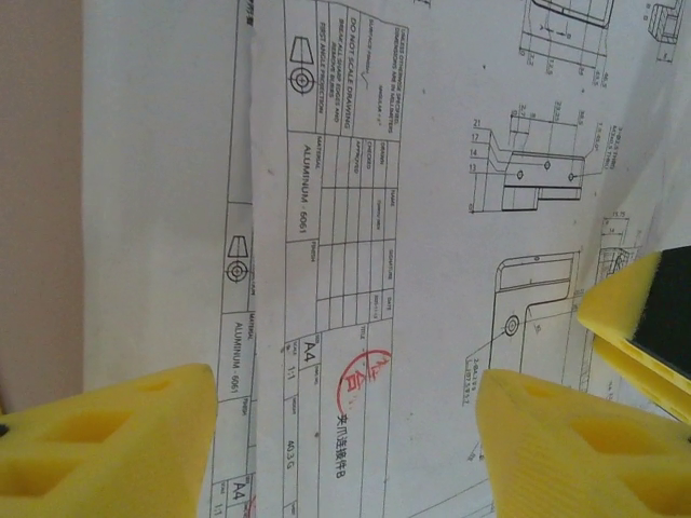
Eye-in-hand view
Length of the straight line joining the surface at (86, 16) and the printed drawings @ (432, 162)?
9.5 centimetres

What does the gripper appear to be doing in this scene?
It appears to be hovering over some sheets of paper, with nothing held between its fingers.

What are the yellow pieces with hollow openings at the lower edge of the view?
They appear to be the fingers of the gripper.

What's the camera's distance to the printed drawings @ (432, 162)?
13.3 centimetres

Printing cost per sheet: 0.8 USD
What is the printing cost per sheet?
0.8 USD

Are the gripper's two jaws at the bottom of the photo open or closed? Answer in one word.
Open

